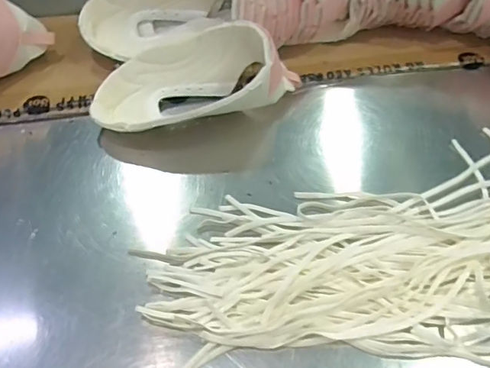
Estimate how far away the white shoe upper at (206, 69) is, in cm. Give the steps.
Edges: (90, 115), (297, 74)
True size ≈ 26.2 cm
Size in pixels = sqrt((297 - 90)^2 + (115 - 74)^2) = 211 px
Focal length ≈ 460 px
Depth = focal length * true size / size in pixels = 460 * 26.2 / 211 = 57.1 cm
